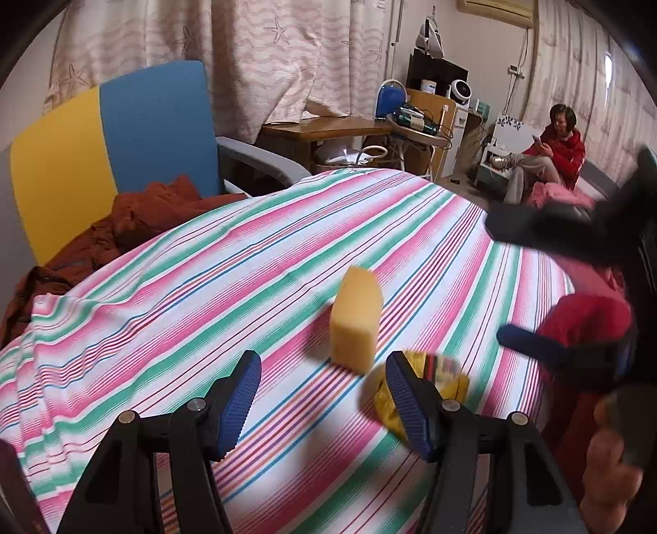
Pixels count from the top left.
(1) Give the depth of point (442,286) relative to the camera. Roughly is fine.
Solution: 11 inches
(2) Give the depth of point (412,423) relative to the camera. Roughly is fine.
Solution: 3 inches
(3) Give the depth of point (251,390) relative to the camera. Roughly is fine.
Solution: 4 inches
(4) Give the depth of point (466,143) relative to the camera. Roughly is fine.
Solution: 76 inches
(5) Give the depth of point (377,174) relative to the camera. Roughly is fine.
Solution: 20 inches
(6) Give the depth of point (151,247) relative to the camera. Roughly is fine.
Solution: 11 inches
